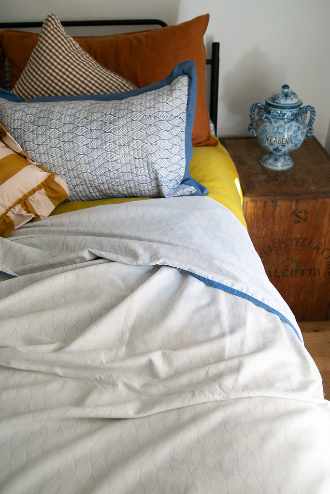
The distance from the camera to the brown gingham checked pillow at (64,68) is 76.1 in.
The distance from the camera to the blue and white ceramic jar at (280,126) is 79.9 in.
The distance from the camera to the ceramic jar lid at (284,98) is 78.9 in.
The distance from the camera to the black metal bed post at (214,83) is 88.6 in.
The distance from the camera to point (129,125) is 68.9 in.
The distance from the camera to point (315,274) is 85.1 in.
